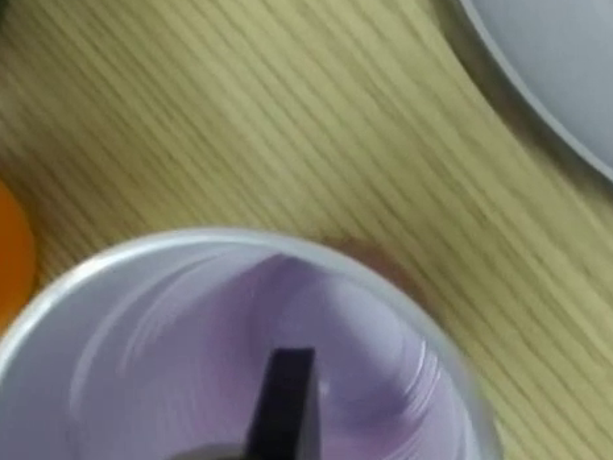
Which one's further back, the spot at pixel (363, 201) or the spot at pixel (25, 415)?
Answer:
the spot at pixel (363, 201)
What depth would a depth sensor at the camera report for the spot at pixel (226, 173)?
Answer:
0.279 m
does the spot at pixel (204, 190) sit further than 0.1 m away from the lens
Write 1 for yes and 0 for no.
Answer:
1
